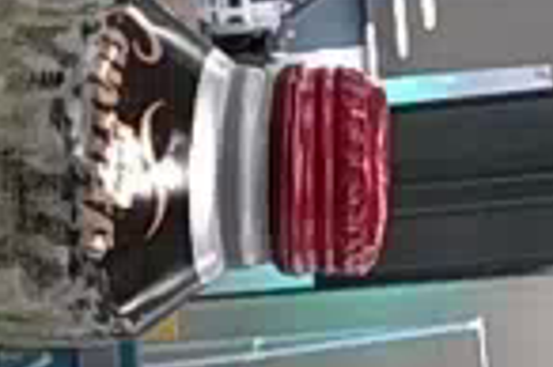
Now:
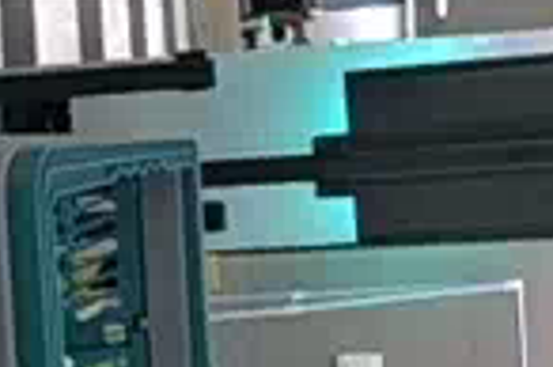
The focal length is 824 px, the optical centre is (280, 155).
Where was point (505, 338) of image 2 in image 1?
out of view
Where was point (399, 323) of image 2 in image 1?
out of view
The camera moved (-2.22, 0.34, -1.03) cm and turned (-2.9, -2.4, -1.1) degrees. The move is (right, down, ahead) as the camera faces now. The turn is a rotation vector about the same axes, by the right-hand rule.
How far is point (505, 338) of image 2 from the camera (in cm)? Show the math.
In image 1: out of view, so can't triangulate
Estimated depth ≈ 224.9 cm
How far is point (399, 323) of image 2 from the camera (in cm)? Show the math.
In image 1: out of view, so can't triangulate
Estimated depth ≈ 227.0 cm
